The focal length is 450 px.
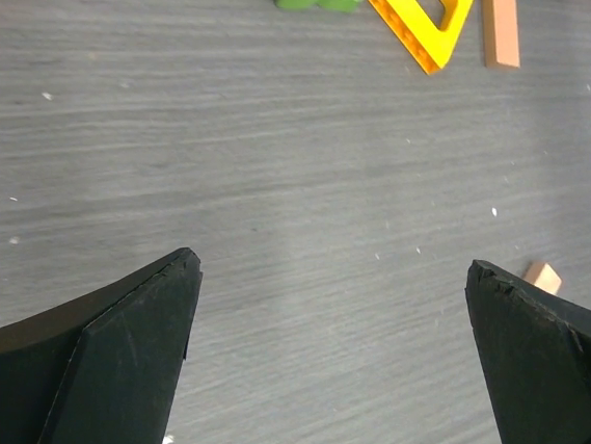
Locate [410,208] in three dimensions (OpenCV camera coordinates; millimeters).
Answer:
(83, -10, 314)

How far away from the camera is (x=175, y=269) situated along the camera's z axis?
0.132 m

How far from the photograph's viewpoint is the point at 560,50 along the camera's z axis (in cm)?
37.9

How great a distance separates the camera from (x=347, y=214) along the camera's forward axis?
0.295m

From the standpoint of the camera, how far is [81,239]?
239mm

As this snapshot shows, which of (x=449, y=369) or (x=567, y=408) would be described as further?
(x=449, y=369)

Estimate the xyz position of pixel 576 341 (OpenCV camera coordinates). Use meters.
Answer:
(0.052, 0.022, 0.077)

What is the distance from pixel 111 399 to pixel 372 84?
26.2 cm

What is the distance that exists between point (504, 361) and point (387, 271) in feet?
0.635

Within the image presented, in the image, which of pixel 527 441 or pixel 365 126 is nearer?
pixel 527 441

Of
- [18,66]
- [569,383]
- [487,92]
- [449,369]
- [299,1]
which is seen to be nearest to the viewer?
[569,383]

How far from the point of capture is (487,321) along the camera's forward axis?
0.124m

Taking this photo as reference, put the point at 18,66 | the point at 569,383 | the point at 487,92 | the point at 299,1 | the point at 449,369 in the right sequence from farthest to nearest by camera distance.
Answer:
the point at 487,92 → the point at 449,369 → the point at 299,1 → the point at 18,66 → the point at 569,383

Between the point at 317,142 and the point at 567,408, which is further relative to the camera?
the point at 317,142

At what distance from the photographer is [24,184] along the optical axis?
0.231m

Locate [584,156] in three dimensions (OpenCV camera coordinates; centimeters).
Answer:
(26.7, -6.0, 38.6)

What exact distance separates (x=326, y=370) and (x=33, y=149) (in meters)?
0.205

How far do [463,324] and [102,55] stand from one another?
0.294m

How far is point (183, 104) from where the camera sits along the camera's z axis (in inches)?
10.19

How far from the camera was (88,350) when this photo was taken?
89 millimetres

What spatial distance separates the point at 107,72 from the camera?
0.806ft

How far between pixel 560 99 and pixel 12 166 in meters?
0.410
